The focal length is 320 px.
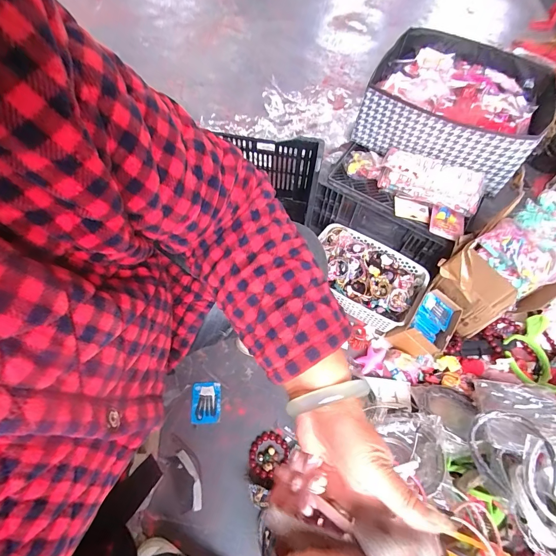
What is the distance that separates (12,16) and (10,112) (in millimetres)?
34

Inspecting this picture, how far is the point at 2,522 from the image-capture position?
17.5 centimetres

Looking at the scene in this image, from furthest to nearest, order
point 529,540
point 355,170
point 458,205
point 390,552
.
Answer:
1. point 355,170
2. point 458,205
3. point 529,540
4. point 390,552

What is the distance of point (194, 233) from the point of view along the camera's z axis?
0.923ft

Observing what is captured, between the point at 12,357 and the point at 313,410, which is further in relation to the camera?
the point at 313,410

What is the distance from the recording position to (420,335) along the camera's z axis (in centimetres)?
72.8

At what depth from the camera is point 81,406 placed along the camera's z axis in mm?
195

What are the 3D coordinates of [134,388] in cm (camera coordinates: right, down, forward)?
(-11.4, 8.8, 25.6)

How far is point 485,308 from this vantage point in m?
0.697

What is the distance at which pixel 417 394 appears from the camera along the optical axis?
0.738 meters

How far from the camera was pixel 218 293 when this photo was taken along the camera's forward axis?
312mm

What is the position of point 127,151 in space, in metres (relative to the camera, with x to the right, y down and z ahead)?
(-0.094, -0.078, 0.201)

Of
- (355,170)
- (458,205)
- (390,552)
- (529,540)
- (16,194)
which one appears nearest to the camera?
(16,194)

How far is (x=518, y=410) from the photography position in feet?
2.210

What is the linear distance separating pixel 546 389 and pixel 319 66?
154.7 cm

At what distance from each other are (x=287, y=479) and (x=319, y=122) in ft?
3.594

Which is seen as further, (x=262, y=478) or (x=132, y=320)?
(x=262, y=478)

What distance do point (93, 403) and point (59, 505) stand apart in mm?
67

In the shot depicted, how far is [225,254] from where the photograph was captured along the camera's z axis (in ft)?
0.987

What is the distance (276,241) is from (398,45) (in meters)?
0.846

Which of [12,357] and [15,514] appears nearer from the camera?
[12,357]

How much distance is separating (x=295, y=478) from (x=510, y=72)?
1.123 metres

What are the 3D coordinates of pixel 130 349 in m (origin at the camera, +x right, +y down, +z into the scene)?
(-0.109, 0.053, 0.240)
